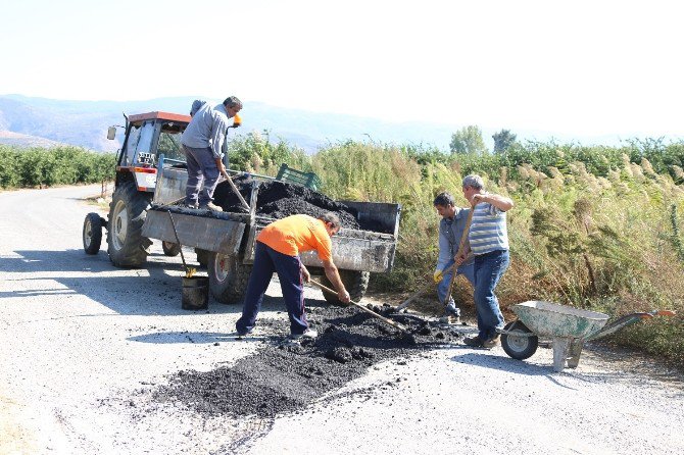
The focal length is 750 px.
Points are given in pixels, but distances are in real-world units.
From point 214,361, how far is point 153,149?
256 inches

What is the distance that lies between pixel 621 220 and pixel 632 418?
4.47m

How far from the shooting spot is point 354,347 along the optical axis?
708cm

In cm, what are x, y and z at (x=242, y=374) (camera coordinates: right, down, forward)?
(-81, 119, 605)

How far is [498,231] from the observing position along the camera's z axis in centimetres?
746

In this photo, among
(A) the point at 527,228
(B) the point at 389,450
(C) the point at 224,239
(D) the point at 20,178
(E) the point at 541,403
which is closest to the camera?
(B) the point at 389,450

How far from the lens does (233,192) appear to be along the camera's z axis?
10.6 m

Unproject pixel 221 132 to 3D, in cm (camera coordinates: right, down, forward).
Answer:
(-161, -127, 993)

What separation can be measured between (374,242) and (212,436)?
4.67 m

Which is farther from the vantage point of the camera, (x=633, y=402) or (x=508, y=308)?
(x=508, y=308)

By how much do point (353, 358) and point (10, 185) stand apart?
43.6 metres

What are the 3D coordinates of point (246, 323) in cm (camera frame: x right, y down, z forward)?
(-95, 96, 742)

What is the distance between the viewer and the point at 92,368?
20.3 ft

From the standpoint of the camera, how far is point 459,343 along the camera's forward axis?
7781 mm

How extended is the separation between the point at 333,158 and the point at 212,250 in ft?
30.3

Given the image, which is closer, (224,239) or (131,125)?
(224,239)

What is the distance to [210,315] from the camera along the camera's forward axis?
8.56 meters

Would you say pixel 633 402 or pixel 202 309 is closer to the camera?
pixel 633 402

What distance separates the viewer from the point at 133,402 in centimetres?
536

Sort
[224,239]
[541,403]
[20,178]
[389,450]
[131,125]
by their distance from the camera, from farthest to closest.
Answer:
[20,178] > [131,125] > [224,239] > [541,403] > [389,450]

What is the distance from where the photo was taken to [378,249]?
30.2 feet

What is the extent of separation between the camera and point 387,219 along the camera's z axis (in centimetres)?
988

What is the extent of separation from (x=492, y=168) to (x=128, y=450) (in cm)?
1771
